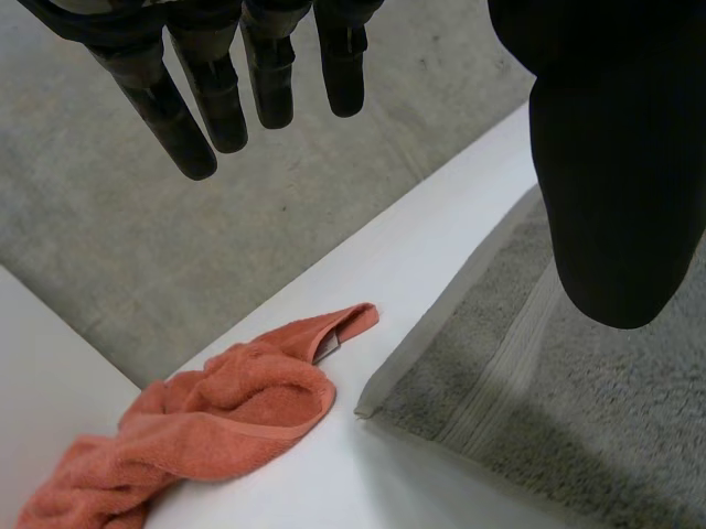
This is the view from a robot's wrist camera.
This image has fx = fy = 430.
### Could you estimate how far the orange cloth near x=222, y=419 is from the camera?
38.0 centimeters

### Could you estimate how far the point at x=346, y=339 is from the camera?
40.7 centimeters

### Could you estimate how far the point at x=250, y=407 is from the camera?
37.3 centimeters

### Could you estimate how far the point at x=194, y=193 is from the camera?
63.3 centimeters

